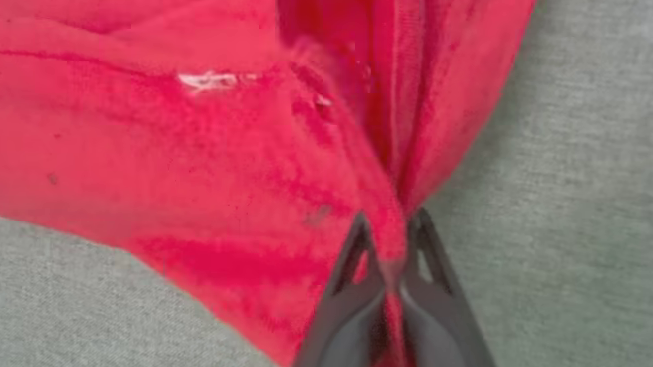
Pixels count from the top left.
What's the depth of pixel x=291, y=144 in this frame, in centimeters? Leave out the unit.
14.1
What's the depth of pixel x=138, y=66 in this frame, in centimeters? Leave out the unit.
15.8
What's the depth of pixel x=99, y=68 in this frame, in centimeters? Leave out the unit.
16.4
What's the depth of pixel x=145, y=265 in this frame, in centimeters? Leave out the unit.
16.4
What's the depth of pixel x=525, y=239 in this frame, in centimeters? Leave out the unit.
12.2
